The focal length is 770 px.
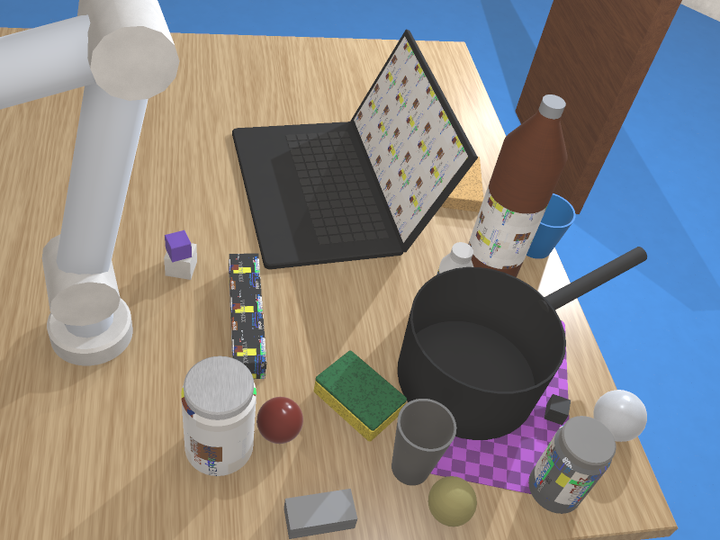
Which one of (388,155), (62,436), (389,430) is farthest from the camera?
(388,155)

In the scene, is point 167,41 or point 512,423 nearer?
point 167,41

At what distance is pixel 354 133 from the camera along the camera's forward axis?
4.457 ft

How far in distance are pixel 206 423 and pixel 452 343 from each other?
15.75 inches

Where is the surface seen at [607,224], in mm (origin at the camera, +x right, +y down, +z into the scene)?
(856, -157, 2662)

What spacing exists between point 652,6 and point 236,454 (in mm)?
1809

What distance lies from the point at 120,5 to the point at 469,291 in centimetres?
58.9

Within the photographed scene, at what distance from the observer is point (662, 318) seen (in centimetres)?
240.2

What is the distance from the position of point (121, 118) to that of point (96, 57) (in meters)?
0.082

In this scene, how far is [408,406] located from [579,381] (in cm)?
31.4

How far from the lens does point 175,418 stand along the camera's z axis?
95.4 centimetres

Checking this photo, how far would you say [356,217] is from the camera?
1217 millimetres

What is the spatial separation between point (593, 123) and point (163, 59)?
198.1 centimetres

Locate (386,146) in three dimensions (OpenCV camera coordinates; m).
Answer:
(0.044, -0.204, 1.264)

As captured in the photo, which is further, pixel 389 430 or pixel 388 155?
pixel 388 155

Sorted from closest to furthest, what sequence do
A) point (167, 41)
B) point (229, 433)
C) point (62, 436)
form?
point (167, 41)
point (229, 433)
point (62, 436)

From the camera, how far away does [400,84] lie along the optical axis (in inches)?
49.34

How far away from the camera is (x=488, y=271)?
103.6 cm

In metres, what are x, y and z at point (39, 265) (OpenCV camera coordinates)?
(-0.453, -0.006, 1.084)

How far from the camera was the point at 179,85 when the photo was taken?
1402 millimetres

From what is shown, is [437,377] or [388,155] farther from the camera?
[388,155]

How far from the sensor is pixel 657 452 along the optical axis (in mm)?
2070

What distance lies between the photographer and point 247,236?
117.6 cm
